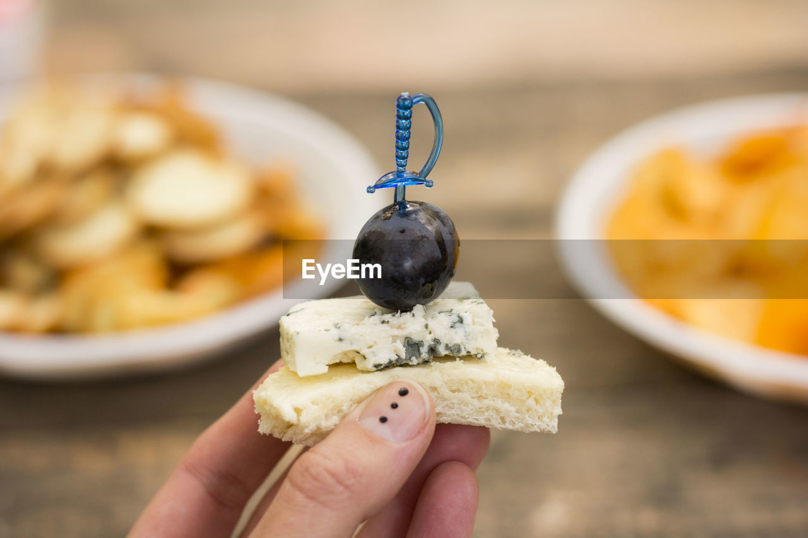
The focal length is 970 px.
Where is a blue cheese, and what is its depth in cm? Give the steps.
Position in the image: (386, 332)
Endpoints: (280, 340), (492, 322)
Span in the image = √((492 - 280)² + (340 - 322)²) = 213 px
True span ≈ 4.5 cm
Depth = focal length × true span / span in the image = 970 × 4.5 / 213 = 20.5 cm
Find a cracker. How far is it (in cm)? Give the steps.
Position in the image: (189, 190)
Endpoints: (126, 195), (252, 187)
Span in the image = √((252 - 126)² + (195 - 187)²) = 126 px
True span ≈ 4.8 cm
Depth = focal length × true span / span in the image = 970 × 4.8 / 126 = 37.0 cm
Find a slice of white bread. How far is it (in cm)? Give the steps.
Position in the image: (444, 379)
Endpoints: (255, 403), (563, 386)
Span in the image = √((563 - 255)² + (403 - 386)²) = 308 px
True span ≈ 6.6 cm
Depth = focal length × true span / span in the image = 970 × 6.6 / 308 = 20.8 cm
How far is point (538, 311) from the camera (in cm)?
39.5
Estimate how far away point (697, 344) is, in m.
0.319
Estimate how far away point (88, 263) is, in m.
0.351
